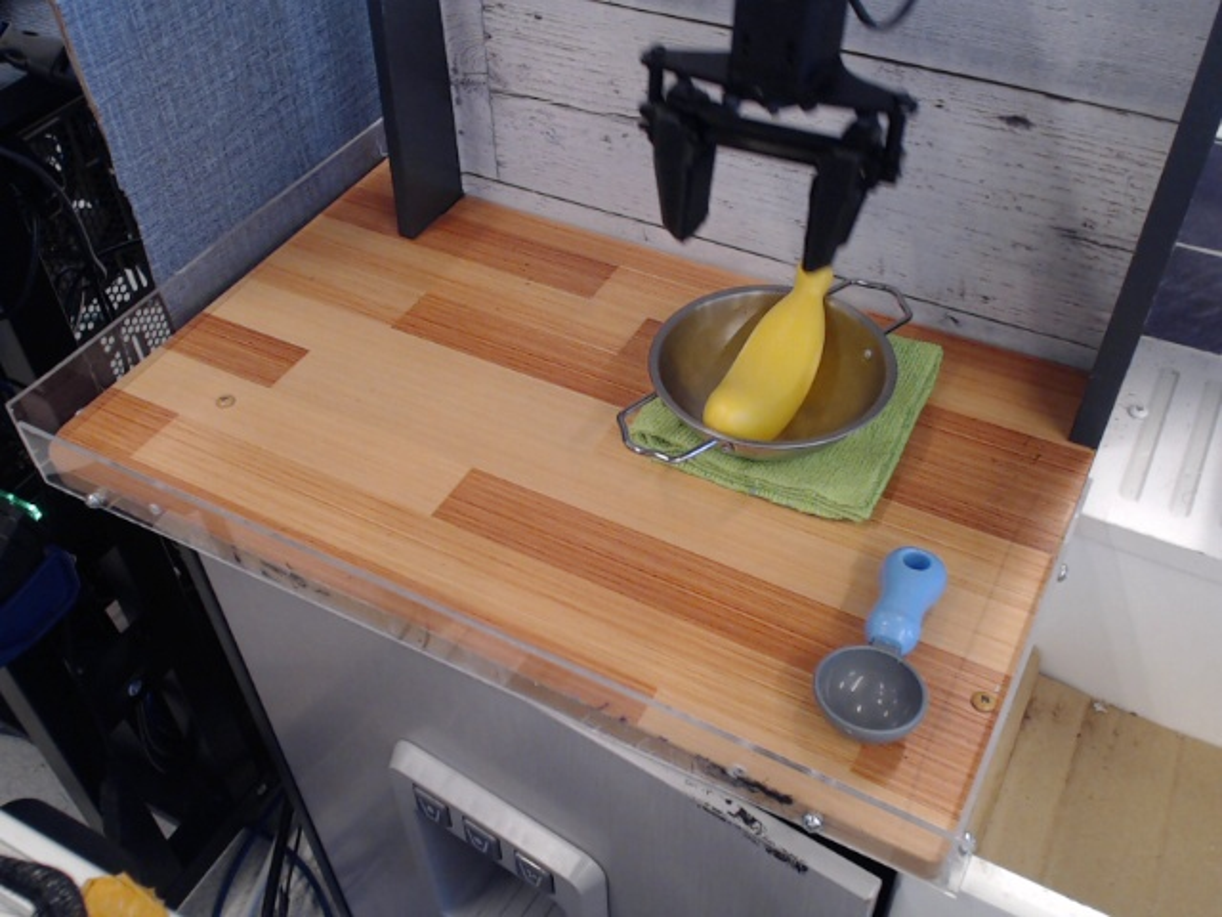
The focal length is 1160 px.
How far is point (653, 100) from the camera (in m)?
0.437
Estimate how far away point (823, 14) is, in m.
0.397
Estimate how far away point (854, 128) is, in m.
0.408
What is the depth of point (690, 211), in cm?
45.3
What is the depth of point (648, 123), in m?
0.442
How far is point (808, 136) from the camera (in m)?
0.419
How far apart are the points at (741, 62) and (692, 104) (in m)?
0.033
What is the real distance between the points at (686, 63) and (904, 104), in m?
0.080
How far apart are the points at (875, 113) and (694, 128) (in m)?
0.068
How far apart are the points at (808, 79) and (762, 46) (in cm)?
2.0
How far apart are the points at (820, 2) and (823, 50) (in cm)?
2.4
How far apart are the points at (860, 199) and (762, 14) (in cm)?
8.1
